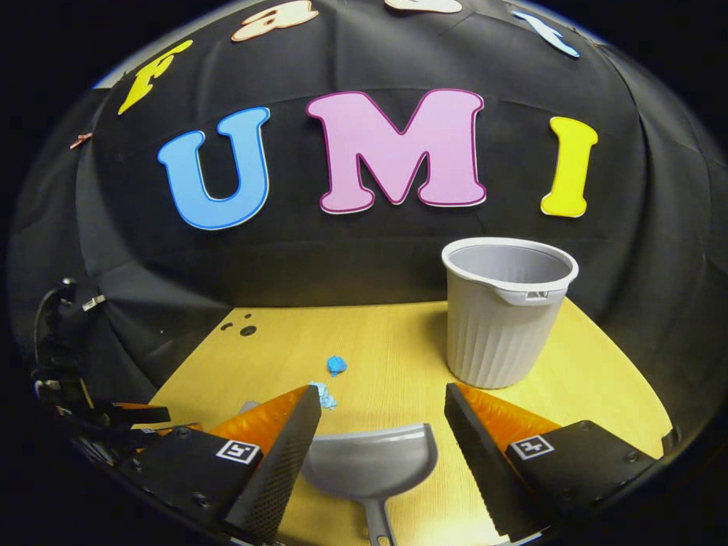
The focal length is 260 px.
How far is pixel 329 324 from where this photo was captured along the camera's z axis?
60.9 cm

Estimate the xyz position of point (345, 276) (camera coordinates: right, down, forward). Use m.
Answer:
(-0.046, 0.010, 0.606)

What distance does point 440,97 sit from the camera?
36.1cm

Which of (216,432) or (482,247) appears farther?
(482,247)

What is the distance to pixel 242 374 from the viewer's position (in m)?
0.459

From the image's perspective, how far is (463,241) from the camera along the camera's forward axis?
0.412 metres

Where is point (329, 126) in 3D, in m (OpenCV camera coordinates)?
(-0.072, -0.330, 0.416)

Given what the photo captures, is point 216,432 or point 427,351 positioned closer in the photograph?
point 216,432

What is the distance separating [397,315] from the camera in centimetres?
60.5

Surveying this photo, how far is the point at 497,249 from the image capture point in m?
0.409

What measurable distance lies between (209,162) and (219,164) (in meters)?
0.032

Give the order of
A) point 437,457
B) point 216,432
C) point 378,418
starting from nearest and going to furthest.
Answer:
point 216,432
point 437,457
point 378,418

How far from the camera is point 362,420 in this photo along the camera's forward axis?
1.104ft

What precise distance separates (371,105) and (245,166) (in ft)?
0.993

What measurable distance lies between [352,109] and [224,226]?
415 mm

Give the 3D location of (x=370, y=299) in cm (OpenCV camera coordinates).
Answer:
(1.6, 7.6, 63.8)

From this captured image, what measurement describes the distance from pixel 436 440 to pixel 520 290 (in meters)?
0.266

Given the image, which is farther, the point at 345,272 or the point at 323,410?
the point at 345,272

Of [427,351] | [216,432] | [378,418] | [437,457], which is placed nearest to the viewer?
[216,432]

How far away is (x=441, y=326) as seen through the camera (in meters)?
0.541

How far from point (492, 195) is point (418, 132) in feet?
0.699

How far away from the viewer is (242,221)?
0.532 metres

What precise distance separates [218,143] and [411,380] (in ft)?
2.273
